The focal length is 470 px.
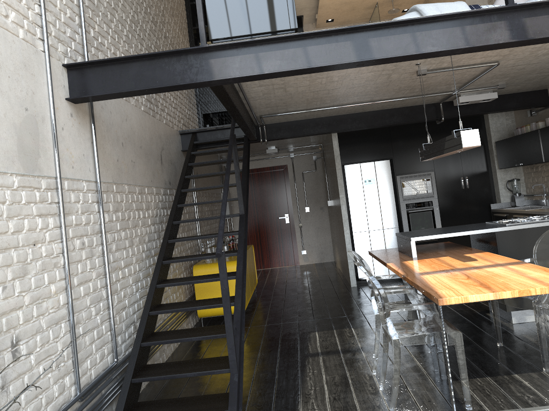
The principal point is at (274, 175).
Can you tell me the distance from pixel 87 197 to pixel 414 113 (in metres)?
4.47

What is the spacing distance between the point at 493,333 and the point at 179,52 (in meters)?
3.63

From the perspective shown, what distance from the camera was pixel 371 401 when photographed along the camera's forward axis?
126 inches

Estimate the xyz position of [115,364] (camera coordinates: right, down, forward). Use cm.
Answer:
(-112, 134, 334)

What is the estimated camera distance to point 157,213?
4.94 m

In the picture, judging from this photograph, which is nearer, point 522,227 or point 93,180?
point 93,180

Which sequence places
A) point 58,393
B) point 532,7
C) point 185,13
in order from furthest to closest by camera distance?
point 185,13
point 532,7
point 58,393

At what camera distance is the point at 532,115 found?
6610mm

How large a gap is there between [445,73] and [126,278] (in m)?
3.52

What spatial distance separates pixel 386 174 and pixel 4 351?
6066mm

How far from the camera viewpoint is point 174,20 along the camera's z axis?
6.98 metres

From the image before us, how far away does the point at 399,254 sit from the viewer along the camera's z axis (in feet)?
16.0

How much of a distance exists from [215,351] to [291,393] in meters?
1.45

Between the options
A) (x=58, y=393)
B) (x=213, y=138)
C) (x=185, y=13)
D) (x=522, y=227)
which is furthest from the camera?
(x=185, y=13)

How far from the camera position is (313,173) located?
1043 centimetres

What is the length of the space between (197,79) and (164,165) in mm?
2415

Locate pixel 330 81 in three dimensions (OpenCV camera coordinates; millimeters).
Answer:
(525, -874, 4444)

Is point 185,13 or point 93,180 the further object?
point 185,13

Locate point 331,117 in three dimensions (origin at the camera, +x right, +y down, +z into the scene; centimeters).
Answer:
(76, -77, 635)

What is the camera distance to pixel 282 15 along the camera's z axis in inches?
126

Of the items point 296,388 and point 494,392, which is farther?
point 296,388

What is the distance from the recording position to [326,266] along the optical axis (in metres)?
9.70

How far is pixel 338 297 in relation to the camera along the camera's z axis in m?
6.61
